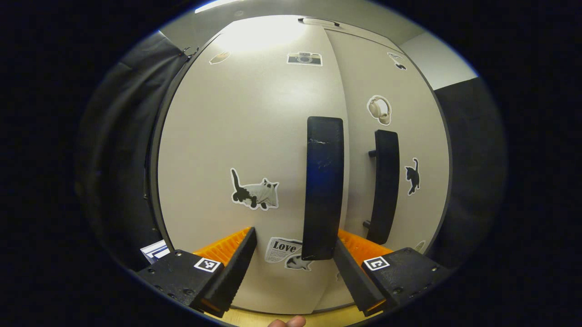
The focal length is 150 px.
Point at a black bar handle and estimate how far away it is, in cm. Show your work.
Pixel: (324, 180)
Edge pixels: (305, 188), (343, 189)
Size in the image = sqrt((343 - 305)**2 + (189 - 188)**2) = 38 px
Real size ~ 2.9 cm
Distance from the camera = focal length * real size / size in the image = 150 * 2.9 / 38 = 11.4 cm
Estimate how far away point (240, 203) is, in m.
0.146
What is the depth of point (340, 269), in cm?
7.9
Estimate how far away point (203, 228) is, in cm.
14.4
